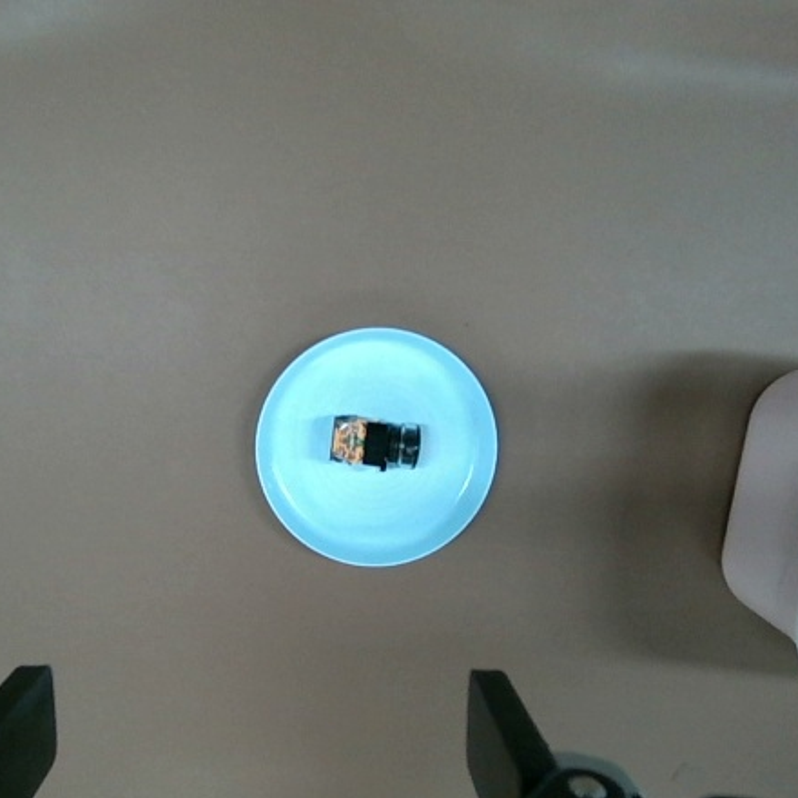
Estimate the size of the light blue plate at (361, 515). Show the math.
Real size ≈ 18.7 cm
Edge pixels: (256, 447), (497, 447)
Size in pixels = 497 - 256 = 241 px
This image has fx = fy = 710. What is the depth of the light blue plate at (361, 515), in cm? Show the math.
Distance = focal length · real size / size in pixels = 710 · 18.7 / 241 = 55.1 cm
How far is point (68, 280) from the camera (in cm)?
54.8
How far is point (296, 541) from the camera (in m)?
0.573
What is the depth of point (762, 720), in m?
0.587
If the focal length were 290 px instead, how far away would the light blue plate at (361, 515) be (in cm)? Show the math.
Distance = focal length · real size / size in pixels = 290 · 18.7 / 241 = 22.5 cm
